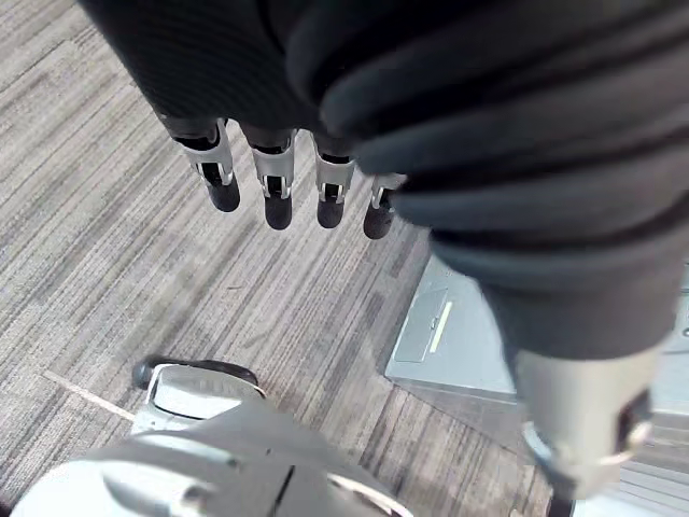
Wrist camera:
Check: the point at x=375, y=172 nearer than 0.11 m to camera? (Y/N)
Y
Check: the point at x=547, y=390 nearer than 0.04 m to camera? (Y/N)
N
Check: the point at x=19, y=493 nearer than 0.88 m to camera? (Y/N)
Y
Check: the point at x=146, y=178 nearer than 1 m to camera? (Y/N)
Y
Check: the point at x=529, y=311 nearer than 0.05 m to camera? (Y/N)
N
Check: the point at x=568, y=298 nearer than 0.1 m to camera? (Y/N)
Y
